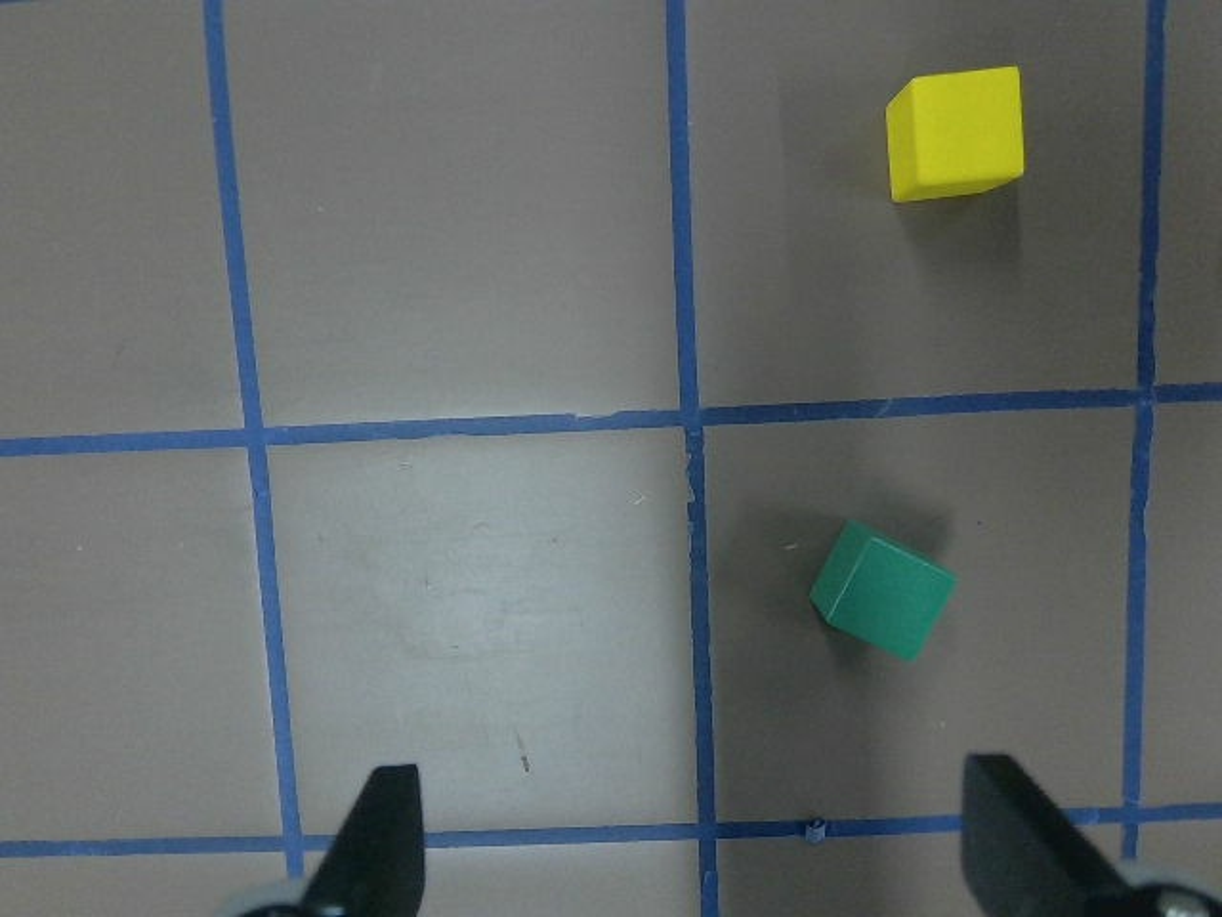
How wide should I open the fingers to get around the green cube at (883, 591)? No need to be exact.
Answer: About 62mm across.
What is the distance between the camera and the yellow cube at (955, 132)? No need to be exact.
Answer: Around 413mm.
